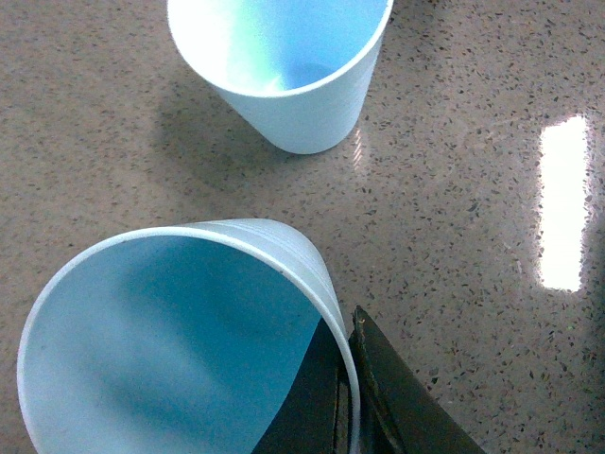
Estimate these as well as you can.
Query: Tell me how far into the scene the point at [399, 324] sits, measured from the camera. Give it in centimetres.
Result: Roughly 18.3cm
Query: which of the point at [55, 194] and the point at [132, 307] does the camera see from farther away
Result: The point at [55, 194]
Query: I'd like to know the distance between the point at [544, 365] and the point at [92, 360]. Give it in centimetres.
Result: Roughly 18.4cm
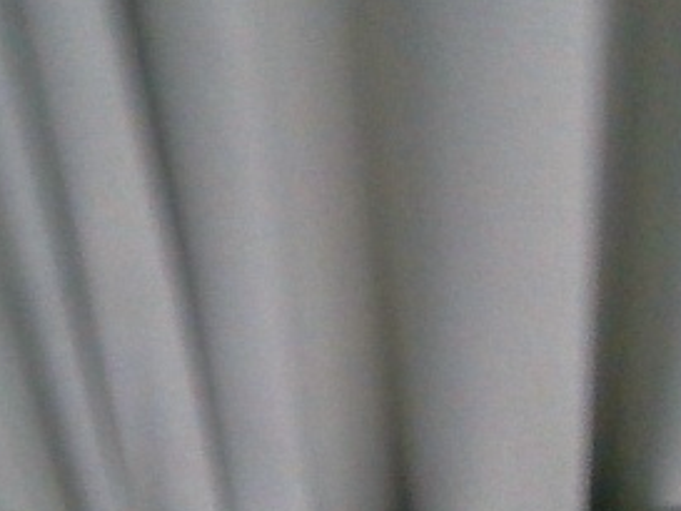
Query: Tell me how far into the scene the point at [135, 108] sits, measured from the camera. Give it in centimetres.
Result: Roughly 41.9cm
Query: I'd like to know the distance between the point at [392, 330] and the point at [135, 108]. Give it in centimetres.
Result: Roughly 19.6cm
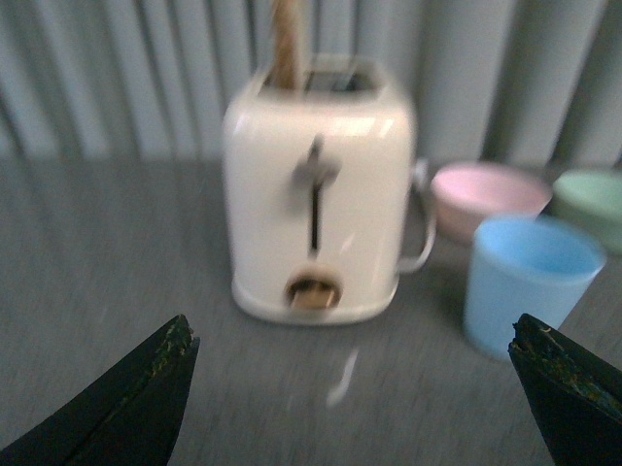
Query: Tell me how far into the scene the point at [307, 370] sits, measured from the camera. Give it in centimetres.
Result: Roughly 26.2cm
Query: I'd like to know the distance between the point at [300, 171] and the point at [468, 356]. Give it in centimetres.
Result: Roughly 17.8cm
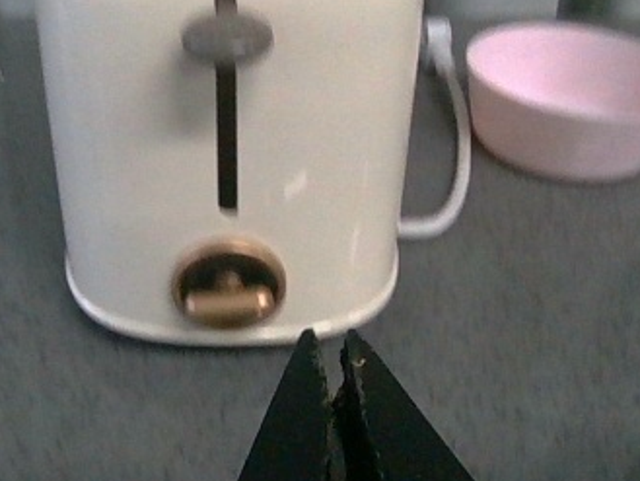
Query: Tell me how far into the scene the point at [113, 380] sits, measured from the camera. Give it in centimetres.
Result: Roughly 28.7cm
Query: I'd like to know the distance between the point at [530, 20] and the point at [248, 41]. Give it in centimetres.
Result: Roughly 48.3cm
